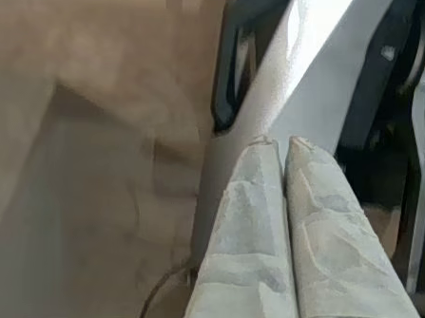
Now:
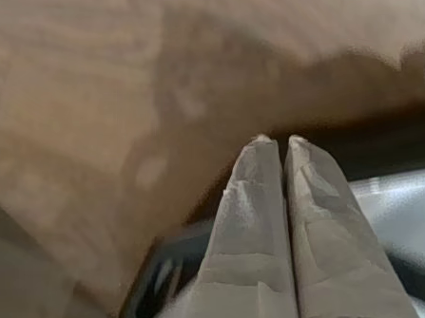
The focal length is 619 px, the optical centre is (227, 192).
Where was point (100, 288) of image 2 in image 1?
[178, 139]
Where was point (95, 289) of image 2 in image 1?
[174, 143]
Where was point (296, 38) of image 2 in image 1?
out of view
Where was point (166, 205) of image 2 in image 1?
[219, 24]
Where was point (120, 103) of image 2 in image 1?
out of view
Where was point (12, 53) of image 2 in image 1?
out of view
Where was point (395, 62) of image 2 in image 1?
out of view
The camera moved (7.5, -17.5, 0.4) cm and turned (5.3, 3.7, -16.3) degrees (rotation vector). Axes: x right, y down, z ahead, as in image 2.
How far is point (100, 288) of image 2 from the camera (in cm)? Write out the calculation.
Match in image 1: (178, 139)
Lens distortion: small
Corrected for the turn = (178, 139) rotated by (-5.3, -3.7, 16.3) degrees = (147, 178)
Disparity in y = 178 - 288 = -110 px
Pixels from centre = 178 - 192 = -14 px
Depth = (focal length * move down - pixels from centre * move ahead) / disparity = (619 * (-17.5) - (-14) * 0.4) / (-110) = (-10832.5 - (-5.6)) / (-110) = -10826.9 / (-110) = 98.4 cm
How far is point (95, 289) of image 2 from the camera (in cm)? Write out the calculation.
Match in image 1: (174, 143)
Lens distortion: small
Corrected for the turn = (174, 143) rotated by (-5.3, -3.7, 16.3) degrees = (142, 181)
Disparity in y = 181 - 289 = -108 px
Pixels from centre = 181 - 192 = -11 px
Depth = (focal length * move down - pixels from centre * move ahead) / disparity = (619 * (-17.5) - (-11) * 0.4) / (-108) = (-10832.5 - (-4.4)) / (-108) = -10828.1 / (-108) = 100.3 cm
